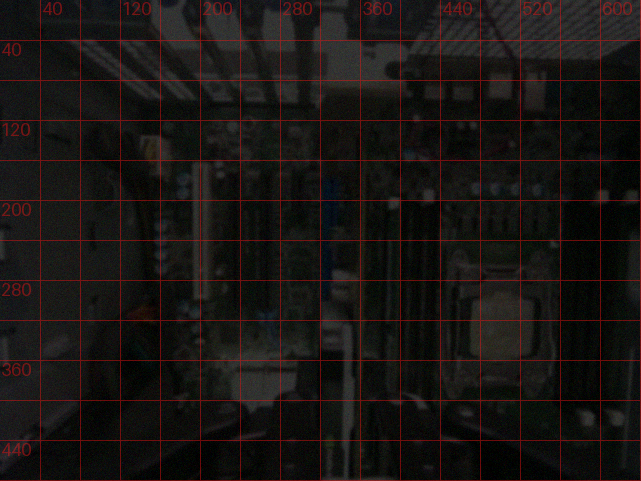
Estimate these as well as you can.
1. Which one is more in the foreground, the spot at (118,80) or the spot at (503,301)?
the spot at (118,80)
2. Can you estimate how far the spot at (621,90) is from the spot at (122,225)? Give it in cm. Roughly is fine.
33 cm
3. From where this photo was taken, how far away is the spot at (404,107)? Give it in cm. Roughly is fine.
26 cm
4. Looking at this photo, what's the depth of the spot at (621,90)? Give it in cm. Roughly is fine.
26 cm
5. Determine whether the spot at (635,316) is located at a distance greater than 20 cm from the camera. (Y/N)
Y
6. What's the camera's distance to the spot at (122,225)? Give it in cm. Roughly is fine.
23 cm
